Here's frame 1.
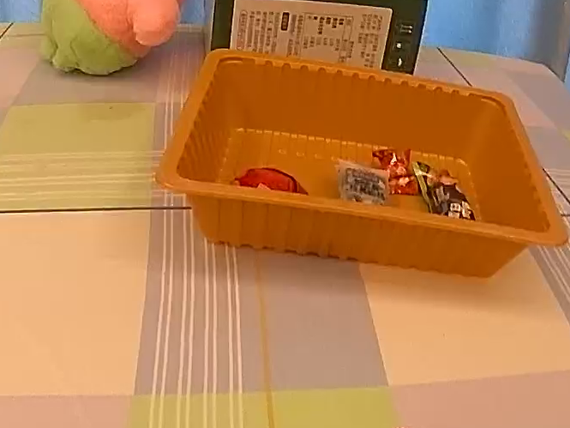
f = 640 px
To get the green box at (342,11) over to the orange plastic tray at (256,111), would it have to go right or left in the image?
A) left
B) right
A) left
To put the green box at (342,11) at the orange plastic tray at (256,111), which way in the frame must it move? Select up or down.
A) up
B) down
B) down
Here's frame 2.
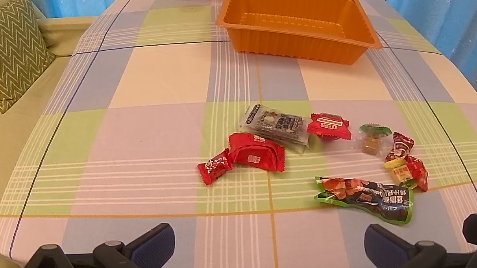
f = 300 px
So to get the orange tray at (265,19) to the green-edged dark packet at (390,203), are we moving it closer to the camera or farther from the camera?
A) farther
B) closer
B) closer
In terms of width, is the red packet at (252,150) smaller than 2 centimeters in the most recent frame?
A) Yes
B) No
B) No
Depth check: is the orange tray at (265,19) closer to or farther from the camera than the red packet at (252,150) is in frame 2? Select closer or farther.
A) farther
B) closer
A) farther
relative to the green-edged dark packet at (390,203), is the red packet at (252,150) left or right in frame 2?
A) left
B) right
A) left
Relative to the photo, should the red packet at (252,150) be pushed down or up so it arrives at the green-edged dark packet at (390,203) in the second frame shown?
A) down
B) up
A) down
